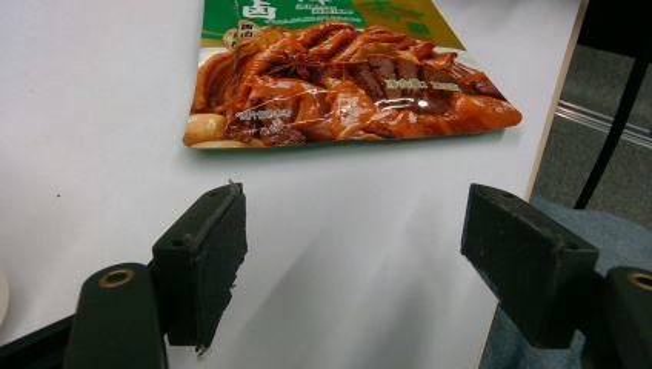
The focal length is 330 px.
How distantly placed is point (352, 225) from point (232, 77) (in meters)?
0.102

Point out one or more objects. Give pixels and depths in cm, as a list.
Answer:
- pouch [345, 85]: 17.3 cm

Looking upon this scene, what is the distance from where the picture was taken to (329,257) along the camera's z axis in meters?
0.132

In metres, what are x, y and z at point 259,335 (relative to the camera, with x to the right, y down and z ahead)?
(-0.023, 0.052, 0.115)

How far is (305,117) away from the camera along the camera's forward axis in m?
0.161

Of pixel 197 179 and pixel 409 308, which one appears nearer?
pixel 409 308

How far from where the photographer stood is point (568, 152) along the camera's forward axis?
0.910 m

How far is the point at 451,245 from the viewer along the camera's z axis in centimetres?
13.7

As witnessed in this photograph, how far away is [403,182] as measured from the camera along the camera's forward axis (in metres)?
0.155

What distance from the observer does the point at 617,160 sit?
89.4 centimetres

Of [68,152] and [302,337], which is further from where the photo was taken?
[68,152]

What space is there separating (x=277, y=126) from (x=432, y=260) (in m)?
0.091

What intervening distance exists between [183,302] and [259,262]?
6.5 cm

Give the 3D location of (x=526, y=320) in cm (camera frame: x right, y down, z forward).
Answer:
(4.5, 3.1, 7.4)

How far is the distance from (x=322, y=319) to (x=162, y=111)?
0.447ft

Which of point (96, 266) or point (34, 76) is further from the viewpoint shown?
point (34, 76)

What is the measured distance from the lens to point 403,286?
0.414ft

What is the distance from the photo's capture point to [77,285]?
122mm
